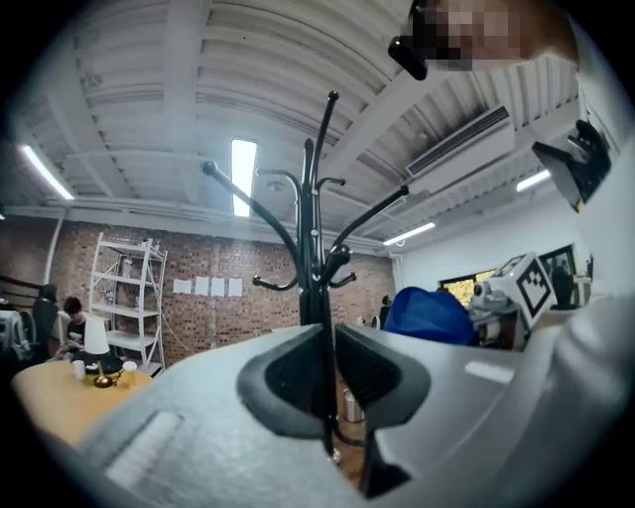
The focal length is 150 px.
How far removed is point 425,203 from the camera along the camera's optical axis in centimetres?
203.4

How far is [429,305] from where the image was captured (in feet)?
0.424

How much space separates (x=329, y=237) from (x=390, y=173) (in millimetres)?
1550

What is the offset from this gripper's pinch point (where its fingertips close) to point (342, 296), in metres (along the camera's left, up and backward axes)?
(-0.445, -0.852, -2.900)

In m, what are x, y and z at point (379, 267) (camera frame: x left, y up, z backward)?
(-1.574, -0.402, -3.862)

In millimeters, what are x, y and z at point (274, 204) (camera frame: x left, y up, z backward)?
(780, 799, -2387)

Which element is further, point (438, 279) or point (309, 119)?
point (438, 279)

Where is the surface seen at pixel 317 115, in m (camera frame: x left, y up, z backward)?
(0.027, 1.259, -1.092)

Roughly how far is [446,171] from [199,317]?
3730 mm

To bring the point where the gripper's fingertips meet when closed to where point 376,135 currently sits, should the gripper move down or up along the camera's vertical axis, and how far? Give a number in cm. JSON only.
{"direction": "up", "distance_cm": 107.9}

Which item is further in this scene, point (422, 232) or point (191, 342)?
point (422, 232)

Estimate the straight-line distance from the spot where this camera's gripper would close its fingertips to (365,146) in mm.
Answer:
1555

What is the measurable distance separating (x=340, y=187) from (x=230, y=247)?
6.385ft

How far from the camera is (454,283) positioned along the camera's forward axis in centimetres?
270.3

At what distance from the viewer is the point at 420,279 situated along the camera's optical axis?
342.1 centimetres

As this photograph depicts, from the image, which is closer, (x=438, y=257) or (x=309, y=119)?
(x=309, y=119)

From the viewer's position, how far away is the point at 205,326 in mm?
1690

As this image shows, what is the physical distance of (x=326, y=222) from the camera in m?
3.090

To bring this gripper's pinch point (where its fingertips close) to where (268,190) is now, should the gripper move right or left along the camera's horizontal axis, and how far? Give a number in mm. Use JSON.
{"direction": "left", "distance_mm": 781}

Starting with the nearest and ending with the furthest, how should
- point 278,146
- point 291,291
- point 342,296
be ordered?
point 278,146 < point 291,291 < point 342,296

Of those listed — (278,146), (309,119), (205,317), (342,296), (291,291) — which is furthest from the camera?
(342,296)

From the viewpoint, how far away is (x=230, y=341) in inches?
70.75

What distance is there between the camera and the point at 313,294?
0.228 meters

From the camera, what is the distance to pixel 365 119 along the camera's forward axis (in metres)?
1.032

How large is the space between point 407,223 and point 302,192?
3662 millimetres

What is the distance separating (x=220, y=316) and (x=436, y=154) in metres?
3.359

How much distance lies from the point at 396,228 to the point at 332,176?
252.1 centimetres
